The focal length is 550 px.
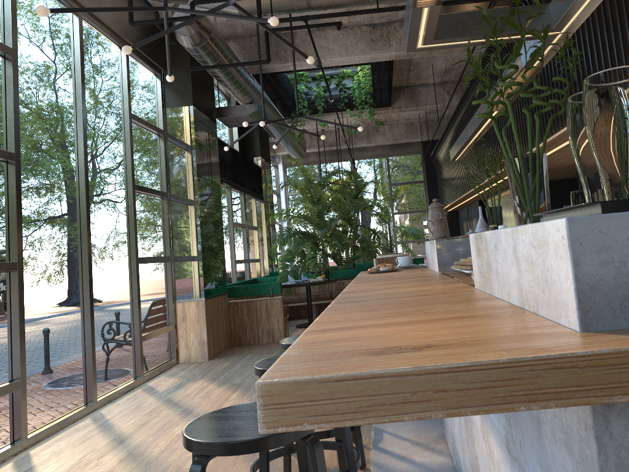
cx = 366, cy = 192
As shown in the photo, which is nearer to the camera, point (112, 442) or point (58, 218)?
point (112, 442)

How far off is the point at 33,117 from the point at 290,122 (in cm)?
708

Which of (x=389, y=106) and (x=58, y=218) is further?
(x=389, y=106)

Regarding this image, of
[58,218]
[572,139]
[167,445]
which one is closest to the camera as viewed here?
[572,139]

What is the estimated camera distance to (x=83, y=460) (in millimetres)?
3548

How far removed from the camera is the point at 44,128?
459 centimetres

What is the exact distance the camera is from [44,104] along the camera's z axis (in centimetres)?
463

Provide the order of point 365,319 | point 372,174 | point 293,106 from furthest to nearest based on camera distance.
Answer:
point 372,174, point 293,106, point 365,319

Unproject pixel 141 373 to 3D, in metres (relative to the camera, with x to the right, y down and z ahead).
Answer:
(-2.39, 1.93, 5.81)

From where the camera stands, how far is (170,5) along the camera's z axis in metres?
6.82

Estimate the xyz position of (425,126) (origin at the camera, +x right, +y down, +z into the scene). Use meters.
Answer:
(1.56, -1.74, 14.52)

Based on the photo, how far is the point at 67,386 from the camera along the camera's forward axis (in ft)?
15.0

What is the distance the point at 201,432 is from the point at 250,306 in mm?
6448

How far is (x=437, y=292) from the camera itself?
1.48m

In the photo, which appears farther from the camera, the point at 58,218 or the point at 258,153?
the point at 258,153

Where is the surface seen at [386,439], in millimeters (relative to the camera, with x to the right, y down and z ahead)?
(113, 1354, 2993)

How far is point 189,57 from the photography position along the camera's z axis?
23.7 ft

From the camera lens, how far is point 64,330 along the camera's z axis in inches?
181

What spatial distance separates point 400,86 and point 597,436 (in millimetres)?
10777

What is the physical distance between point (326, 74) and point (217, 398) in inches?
308

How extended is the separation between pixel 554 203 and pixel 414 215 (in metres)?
6.63

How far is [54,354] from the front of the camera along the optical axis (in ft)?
14.5

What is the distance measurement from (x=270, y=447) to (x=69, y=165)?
4292mm
